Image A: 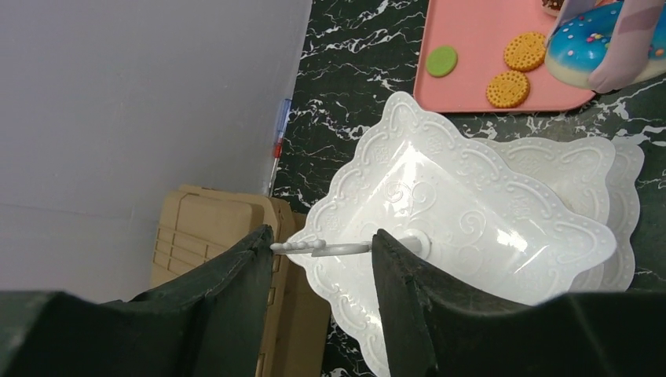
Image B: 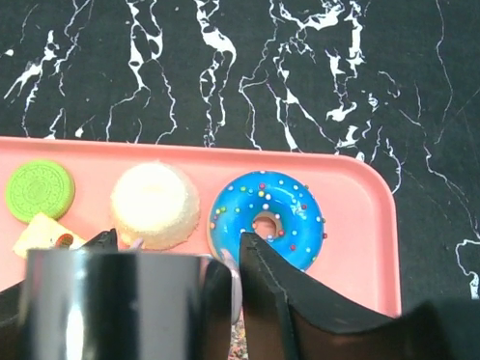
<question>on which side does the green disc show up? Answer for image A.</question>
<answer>right</answer>
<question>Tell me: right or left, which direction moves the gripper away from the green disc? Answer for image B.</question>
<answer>right</answer>
